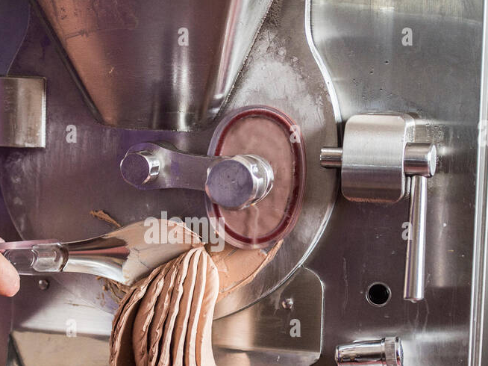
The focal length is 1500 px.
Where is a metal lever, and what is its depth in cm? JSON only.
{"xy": [389, 178], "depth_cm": 113.2}
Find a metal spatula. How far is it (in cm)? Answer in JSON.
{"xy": [105, 252], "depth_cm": 122.5}
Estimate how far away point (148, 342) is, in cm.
118.0
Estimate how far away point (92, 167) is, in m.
1.251
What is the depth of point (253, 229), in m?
1.197
